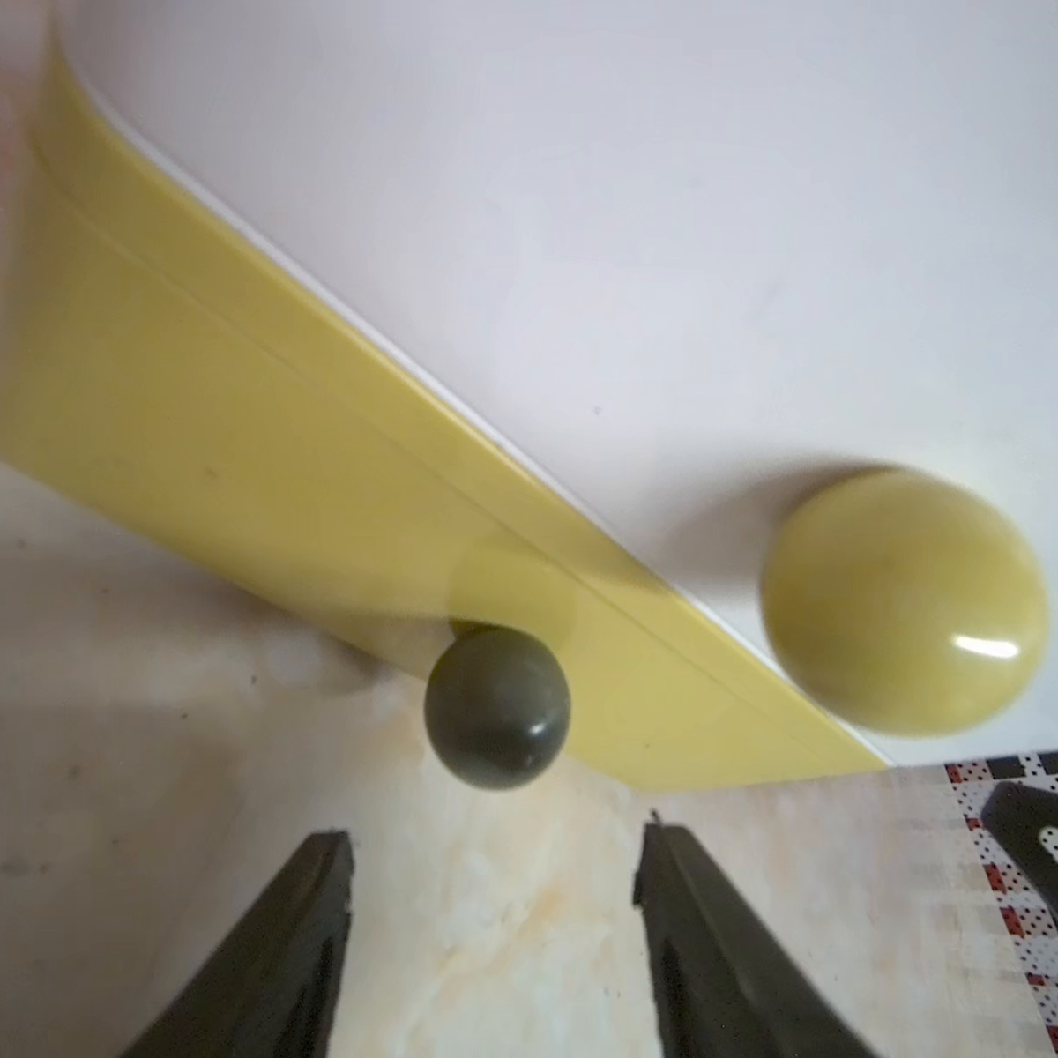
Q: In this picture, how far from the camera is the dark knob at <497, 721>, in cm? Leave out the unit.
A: 10.2
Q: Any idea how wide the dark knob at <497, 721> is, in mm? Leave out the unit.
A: 26
